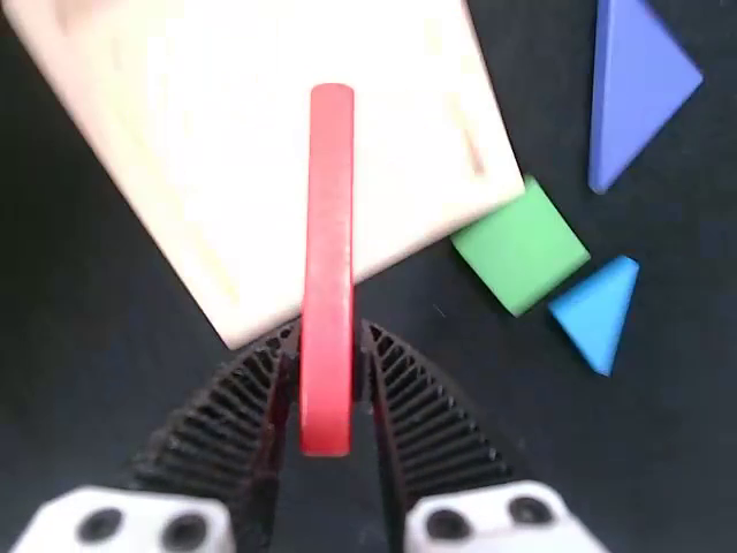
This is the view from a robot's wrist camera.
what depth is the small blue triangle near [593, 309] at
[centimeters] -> 20.3
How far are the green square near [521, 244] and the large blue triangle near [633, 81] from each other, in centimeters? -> 6.8
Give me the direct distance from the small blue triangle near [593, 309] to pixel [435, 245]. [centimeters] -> 6.6
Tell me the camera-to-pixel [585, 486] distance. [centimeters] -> 24.3
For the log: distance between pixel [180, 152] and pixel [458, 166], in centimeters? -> 9.6
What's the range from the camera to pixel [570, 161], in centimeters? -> 19.3
